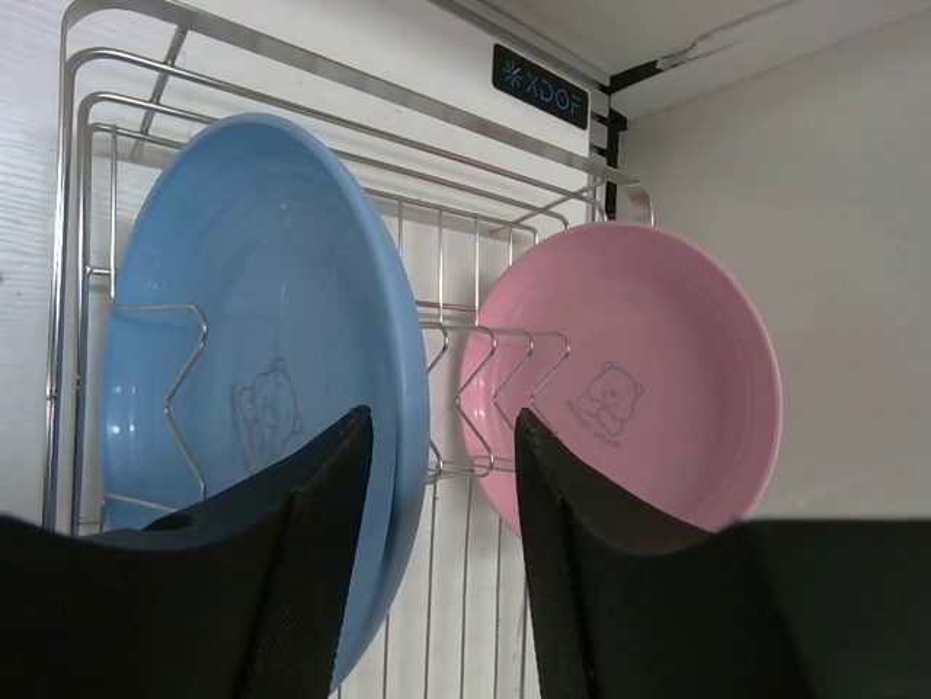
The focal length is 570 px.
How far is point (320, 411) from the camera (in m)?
0.185
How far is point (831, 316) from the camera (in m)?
0.428
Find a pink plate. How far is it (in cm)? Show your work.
Location: (664, 396)
Opposite edges: (461, 379), (777, 374)
Apparent size = √((777 - 461)² + (379 - 374)²) = 316 px
True size ≈ 18.9 cm
Depth = focal length · true size / apparent size = 570 · 18.9 / 316 = 34.1 cm
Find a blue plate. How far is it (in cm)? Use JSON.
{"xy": [256, 229], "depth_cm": 19.8}
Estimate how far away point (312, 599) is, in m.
0.084
